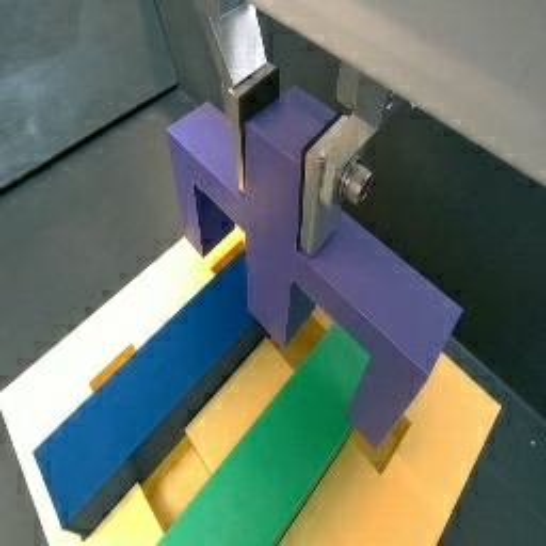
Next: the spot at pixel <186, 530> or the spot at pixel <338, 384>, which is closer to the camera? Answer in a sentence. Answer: Of the spot at pixel <186, 530> and the spot at pixel <338, 384>, the lower depth value goes to the spot at pixel <186, 530>.
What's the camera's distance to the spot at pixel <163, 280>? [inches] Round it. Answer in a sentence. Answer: Relative to the camera, the spot at pixel <163, 280> sits at a depth of 10 inches.
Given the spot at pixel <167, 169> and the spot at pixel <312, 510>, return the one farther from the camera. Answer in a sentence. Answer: Of the spot at pixel <167, 169> and the spot at pixel <312, 510>, the one farther from the camera is the spot at pixel <167, 169>.
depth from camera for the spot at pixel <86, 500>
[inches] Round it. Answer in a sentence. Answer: The estimated depth of the spot at pixel <86, 500> from the camera is 6 inches.
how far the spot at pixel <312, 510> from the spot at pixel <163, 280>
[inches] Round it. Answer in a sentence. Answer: The distance of the spot at pixel <312, 510> from the spot at pixel <163, 280> is about 6 inches.
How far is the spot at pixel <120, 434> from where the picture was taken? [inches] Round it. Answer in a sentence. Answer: The image puts the spot at pixel <120, 434> at a depth of 7 inches.
